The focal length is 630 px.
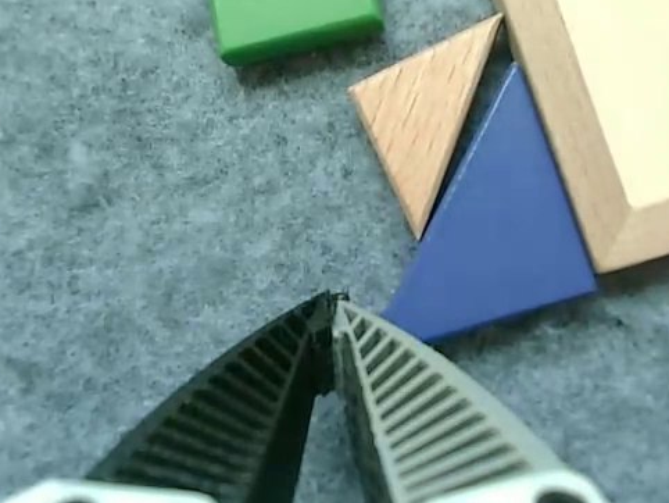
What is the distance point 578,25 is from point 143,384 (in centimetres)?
11.8

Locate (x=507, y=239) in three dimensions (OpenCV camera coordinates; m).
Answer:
(0.033, -0.002, 0.119)

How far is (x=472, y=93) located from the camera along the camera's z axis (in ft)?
0.399

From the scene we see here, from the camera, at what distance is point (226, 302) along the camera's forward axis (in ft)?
0.450

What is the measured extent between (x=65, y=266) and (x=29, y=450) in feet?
0.134

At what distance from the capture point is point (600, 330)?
12.5 centimetres

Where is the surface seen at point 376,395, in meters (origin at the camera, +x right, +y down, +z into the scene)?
(0.006, 0.022, 0.097)

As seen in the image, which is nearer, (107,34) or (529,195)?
(529,195)

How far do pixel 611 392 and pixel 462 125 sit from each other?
61mm

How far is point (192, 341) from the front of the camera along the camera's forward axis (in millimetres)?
138

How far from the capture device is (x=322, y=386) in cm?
12.0

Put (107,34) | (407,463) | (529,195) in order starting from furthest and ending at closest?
(107,34) → (529,195) → (407,463)

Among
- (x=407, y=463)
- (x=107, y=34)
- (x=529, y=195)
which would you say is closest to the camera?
(x=407, y=463)

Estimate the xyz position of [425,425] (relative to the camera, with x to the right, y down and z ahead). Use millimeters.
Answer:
(13, 25, 91)

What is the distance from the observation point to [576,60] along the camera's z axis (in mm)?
119

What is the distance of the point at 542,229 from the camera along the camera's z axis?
0.389 ft

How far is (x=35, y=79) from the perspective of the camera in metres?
0.143

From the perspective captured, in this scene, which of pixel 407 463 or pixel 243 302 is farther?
pixel 243 302

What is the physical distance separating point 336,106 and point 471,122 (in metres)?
0.029

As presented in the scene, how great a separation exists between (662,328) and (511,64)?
0.060 m

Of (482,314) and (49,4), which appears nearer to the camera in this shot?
(482,314)

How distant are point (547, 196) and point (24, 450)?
4.87 inches

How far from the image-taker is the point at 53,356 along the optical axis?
0.142 metres
